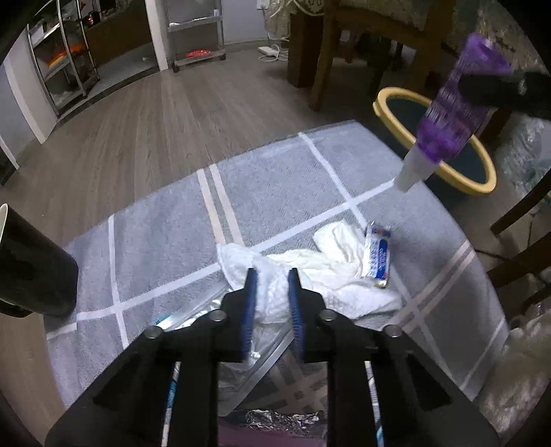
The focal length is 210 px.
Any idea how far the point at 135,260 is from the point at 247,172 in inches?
5.6 inches

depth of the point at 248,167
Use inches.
8.6 inches

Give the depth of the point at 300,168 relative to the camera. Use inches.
8.7 inches

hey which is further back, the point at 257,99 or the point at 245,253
the point at 257,99

